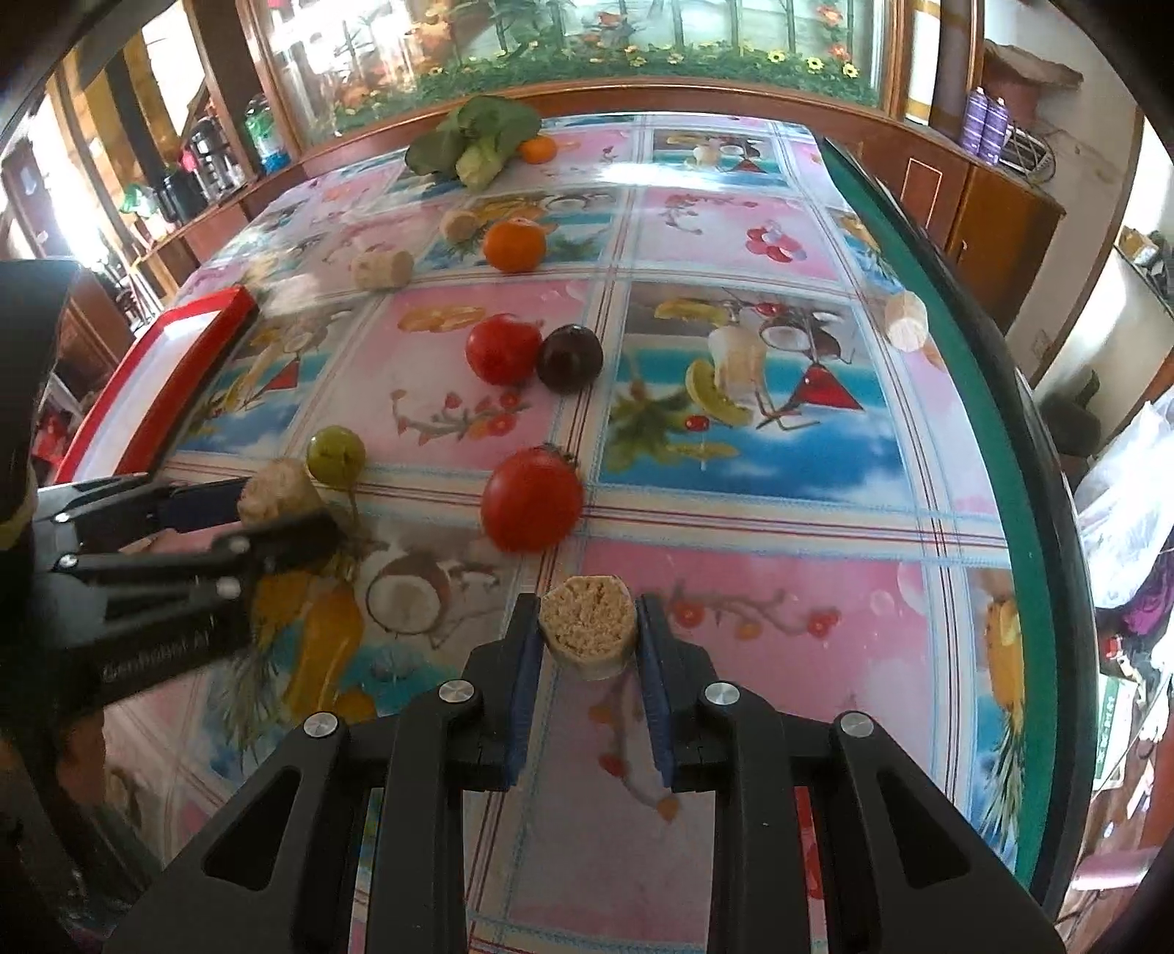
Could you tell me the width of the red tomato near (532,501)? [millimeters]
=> 33 mm
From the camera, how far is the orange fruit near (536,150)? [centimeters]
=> 33.4 cm
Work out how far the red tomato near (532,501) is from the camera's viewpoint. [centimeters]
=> 12.9 cm
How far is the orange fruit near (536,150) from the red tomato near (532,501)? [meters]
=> 0.381 m
